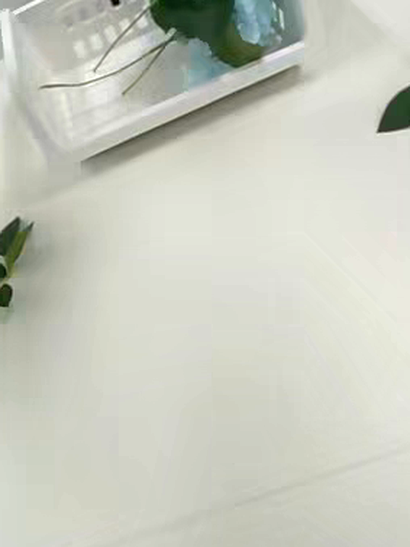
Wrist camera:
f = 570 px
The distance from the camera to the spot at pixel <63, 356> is 55.0 centimeters.
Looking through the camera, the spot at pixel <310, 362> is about 47.2 centimeters away.
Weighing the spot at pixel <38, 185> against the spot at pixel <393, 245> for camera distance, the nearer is the spot at pixel <393, 245>.
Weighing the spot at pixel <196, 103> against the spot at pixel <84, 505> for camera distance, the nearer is the spot at pixel <84, 505>.
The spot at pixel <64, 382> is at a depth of 53.0 centimeters.
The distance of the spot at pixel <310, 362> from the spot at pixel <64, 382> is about 23.0 centimeters.
